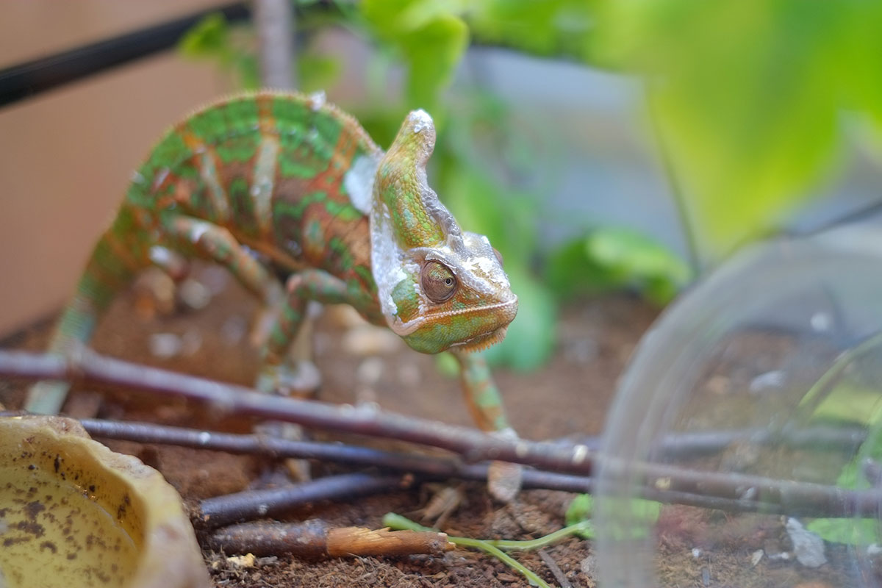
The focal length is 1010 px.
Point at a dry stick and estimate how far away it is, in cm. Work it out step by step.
Pixel: (386, 461)
Edges: (0, 414), (783, 508)
Apparent span = sqrt((783 - 0)^2 + (508 - 414)^2) = 789 px
True span: about 30.1 cm
Distance from the camera = focal length * true span / apparent span = 1010 * 30.1 / 789 = 38.5 cm
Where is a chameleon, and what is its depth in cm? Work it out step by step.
Pixel: (303, 235)
Edges: (120, 207), (504, 274)
Apparent span = sqrt((504 - 120)^2 + (274 - 207)^2) = 390 px
True span: about 16.4 cm
Distance from the camera = focal length * true span / apparent span = 1010 * 16.4 / 390 = 42.5 cm
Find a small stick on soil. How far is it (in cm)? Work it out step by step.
Pixel: (325, 540)
Edges: (206, 539), (455, 546)
Apparent span = sqrt((455 - 206)^2 + (546 - 539)^2) = 249 px
True span: about 8.7 cm
Distance from the camera = focal length * true span / apparent span = 1010 * 8.7 / 249 = 35.3 cm
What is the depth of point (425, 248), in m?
0.352
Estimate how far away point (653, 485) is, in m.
0.343
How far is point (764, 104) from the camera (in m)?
0.247
